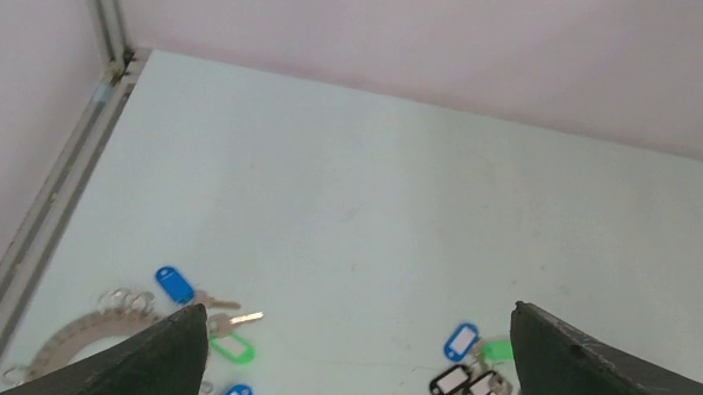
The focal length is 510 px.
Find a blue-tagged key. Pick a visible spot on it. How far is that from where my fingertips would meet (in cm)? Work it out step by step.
Where the fingertips would meet: pixel (359, 320), depth ≈ 14.9 cm
Blue-tagged key: pixel (464, 337), depth ≈ 53.4 cm
Forward = object depth − fingertip depth = 53.4 − 14.9 = 38.5 cm
Right of the fingertips ≈ 10.5 cm
Down from the fingertips ≈ 6.8 cm
Straight-line distance = √(forward² + right² + down²) = √(38.5² + 10.5² + 6.8²) = 40.5 cm
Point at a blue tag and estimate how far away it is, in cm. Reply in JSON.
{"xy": [169, 277], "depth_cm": 50.7}
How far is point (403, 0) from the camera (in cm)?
61.0
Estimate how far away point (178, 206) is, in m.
0.557
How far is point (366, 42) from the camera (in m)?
0.660
